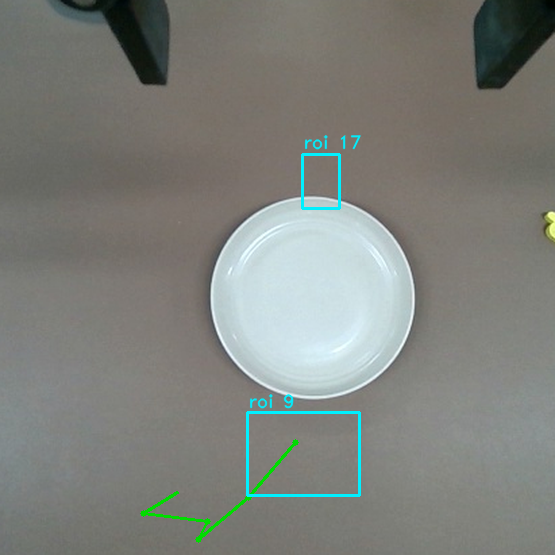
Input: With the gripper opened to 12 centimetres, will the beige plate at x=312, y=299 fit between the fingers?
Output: Nope
